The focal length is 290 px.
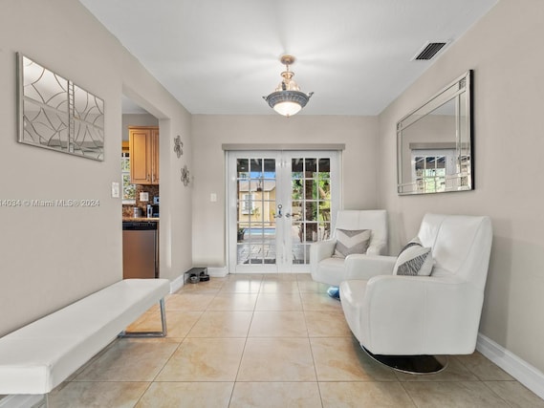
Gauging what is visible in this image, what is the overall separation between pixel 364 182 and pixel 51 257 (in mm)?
3709

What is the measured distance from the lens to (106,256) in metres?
2.21

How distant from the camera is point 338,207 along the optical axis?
4.32 metres

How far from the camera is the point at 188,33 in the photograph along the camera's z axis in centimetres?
225

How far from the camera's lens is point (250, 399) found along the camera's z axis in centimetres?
158

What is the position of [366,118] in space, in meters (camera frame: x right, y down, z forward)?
(1.41, -1.28, 4.20)

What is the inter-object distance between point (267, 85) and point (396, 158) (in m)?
1.80

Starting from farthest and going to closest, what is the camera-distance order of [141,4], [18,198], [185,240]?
[185,240] → [141,4] → [18,198]

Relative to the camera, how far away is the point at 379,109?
3927 millimetres

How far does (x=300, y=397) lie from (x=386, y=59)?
9.05 ft

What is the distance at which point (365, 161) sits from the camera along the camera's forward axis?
4197mm

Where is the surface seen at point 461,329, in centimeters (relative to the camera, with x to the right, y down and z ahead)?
(113, 75, 166)

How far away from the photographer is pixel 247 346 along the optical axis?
7.12ft

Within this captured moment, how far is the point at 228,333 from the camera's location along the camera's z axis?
2384 millimetres

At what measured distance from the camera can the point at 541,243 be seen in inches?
59.6

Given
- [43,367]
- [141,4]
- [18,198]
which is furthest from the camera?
[141,4]

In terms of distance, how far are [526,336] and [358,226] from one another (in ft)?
6.86

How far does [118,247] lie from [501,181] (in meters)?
2.83

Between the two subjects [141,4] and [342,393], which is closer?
[342,393]

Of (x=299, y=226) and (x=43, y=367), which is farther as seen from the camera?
(x=299, y=226)

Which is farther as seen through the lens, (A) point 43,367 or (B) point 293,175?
(B) point 293,175

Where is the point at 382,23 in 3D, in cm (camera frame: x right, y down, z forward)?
(82, -133, 208)

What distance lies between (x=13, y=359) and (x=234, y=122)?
3581 millimetres
